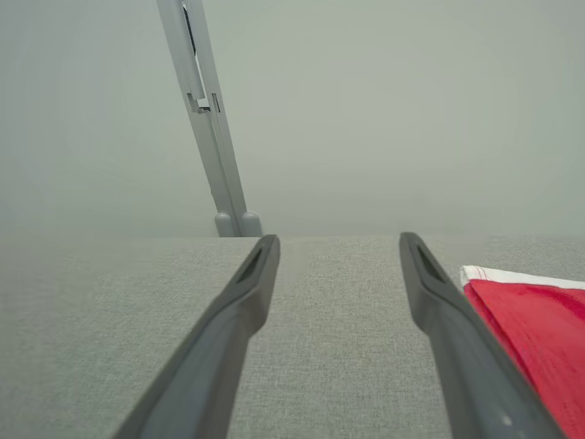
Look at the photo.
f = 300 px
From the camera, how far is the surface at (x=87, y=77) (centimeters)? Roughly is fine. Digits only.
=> 62
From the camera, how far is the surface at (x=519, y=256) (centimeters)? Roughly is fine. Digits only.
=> 32
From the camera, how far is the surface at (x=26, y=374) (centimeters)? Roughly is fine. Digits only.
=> 26
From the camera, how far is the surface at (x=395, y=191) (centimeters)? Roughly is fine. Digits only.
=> 63
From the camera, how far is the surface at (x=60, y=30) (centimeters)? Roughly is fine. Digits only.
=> 57
